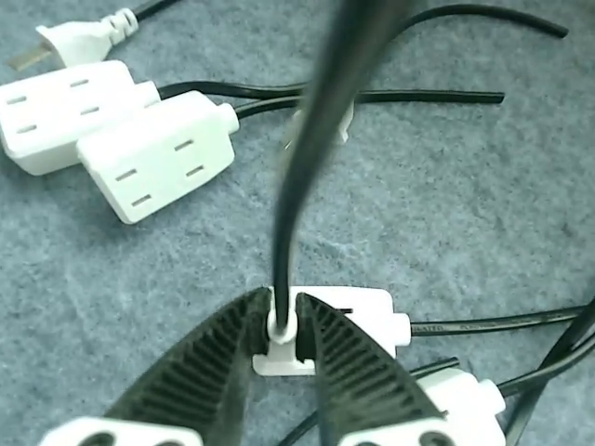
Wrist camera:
The physical width of the white plug near (152, 158) comes out to 0.032 m.
Tip to tip, the white plug near (152, 158) measures about 0.056 m.
The z-distance from the camera to the white plug near (152, 158) is 0.141 m.
